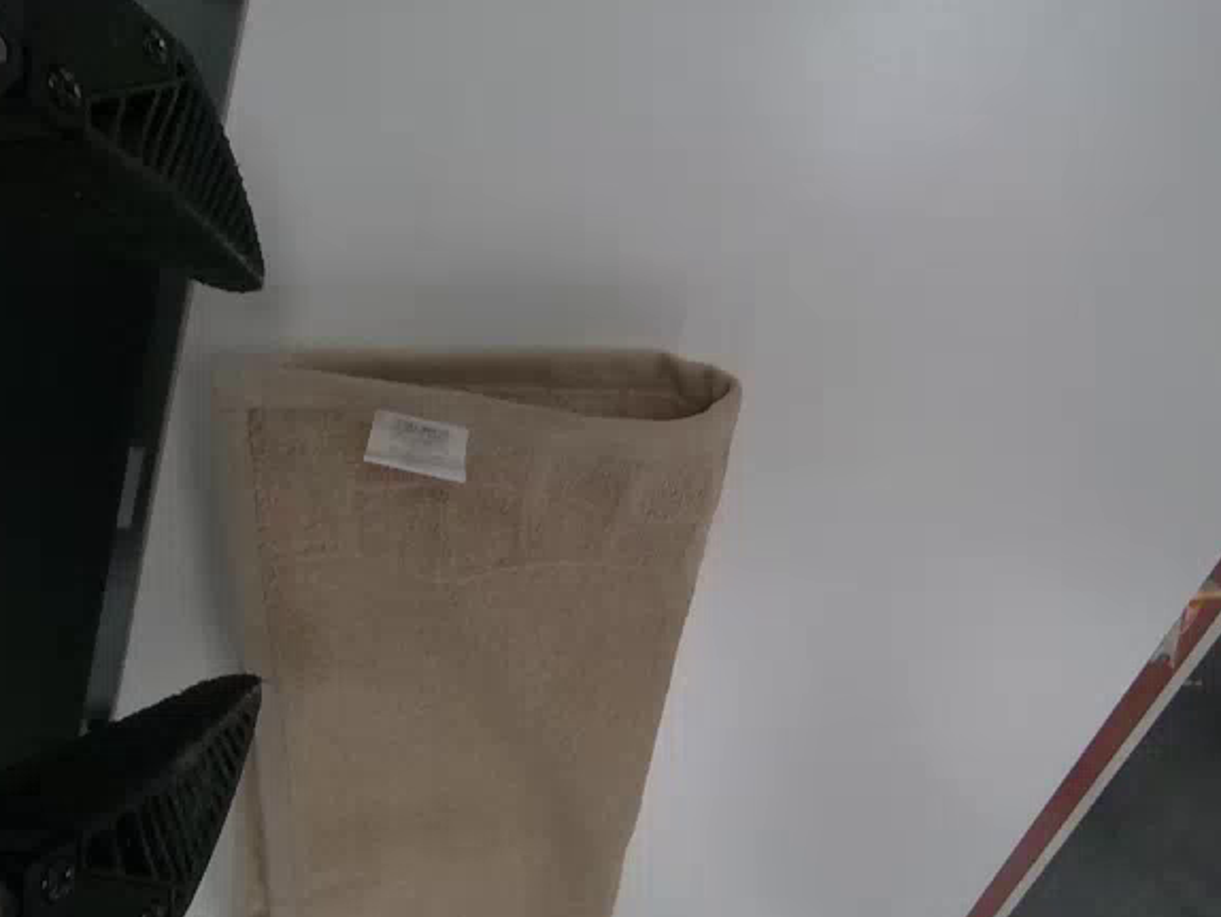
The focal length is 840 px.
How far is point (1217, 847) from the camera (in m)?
3.75
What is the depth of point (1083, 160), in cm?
31.5
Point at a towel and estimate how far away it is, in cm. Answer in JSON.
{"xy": [460, 643], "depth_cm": 30.3}
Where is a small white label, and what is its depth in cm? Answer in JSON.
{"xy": [411, 445], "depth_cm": 26.0}
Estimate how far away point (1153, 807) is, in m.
3.18
